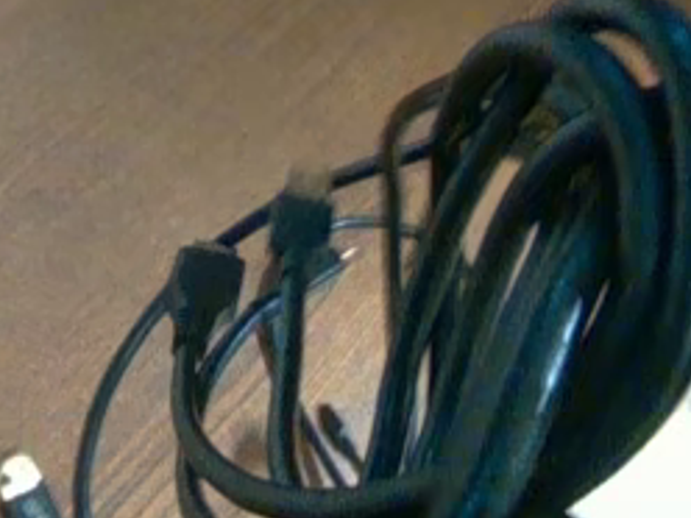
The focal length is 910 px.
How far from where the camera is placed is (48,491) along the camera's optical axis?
1.338 feet

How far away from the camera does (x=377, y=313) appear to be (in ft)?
1.697

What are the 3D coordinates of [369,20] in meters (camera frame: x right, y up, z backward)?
(0.015, 0.171, -0.651)

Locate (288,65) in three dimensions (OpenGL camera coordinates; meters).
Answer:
(-0.040, 0.130, -0.603)

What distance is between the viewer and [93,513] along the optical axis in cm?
41.0

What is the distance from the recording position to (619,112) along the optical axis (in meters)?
0.092

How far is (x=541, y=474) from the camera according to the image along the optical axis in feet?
0.305

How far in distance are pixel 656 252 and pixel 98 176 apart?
17.88 inches

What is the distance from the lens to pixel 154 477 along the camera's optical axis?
1.405 ft

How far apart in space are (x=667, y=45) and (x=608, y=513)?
0.442 metres

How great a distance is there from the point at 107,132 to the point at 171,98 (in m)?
0.051

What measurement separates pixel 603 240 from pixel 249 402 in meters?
0.385

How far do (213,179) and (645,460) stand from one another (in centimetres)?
28.2

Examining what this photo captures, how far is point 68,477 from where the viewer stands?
1.361 ft

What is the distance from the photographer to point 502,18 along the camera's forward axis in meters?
0.696

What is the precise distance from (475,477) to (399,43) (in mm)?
583

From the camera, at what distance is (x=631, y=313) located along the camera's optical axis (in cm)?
9.1

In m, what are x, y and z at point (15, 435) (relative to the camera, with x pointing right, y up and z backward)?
(-0.157, -0.084, -0.416)
